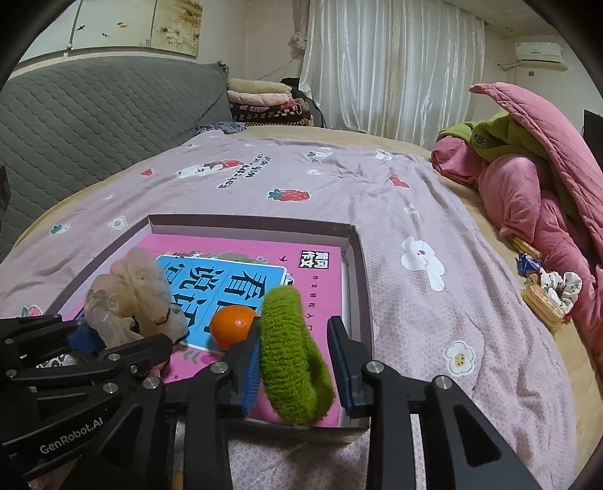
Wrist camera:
| lens-to-pixel (224, 386) distance | 0.070 metres |
| pixel (214, 217) compared to pixel (401, 347), nearer | Pixel (401, 347) |
| lens-to-pixel (132, 270) distance | 0.119 metres |
| pixel (323, 295) distance to camera | 0.212 metres |
| measured depth of pixel (398, 304) | 0.203 metres |
| pixel (401, 347) → pixel (132, 270) length | 0.204 metres |
| pixel (342, 192) camera distance | 0.441 metres |
